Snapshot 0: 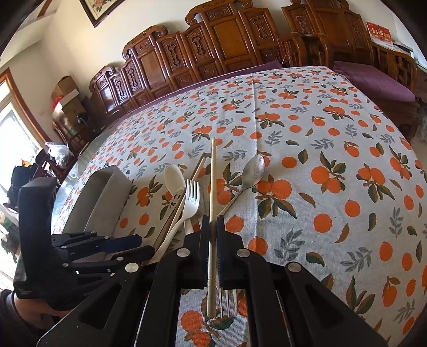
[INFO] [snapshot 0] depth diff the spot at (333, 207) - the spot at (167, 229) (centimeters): -6.5
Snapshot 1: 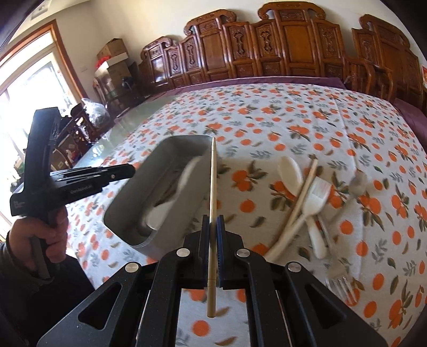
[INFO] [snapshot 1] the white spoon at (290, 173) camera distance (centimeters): 22.4
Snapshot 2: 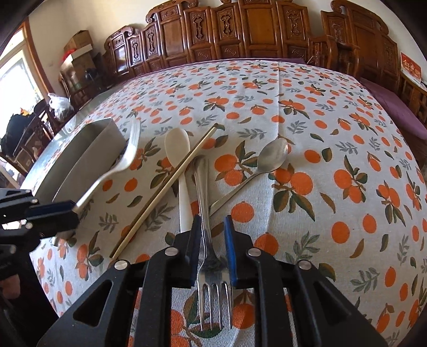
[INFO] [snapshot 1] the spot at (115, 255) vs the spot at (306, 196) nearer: spot at (306, 196)
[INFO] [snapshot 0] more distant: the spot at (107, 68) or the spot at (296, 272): spot at (107, 68)
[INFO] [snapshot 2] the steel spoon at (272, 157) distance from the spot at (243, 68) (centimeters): 40.0
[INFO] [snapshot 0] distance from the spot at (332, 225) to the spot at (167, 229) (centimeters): 19.9
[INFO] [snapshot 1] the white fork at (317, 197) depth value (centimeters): 17.4
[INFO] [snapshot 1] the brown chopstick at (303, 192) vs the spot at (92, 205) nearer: brown chopstick at (303, 192)
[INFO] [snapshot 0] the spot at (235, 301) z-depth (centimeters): 12.3
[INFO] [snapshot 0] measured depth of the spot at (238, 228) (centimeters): 17.4
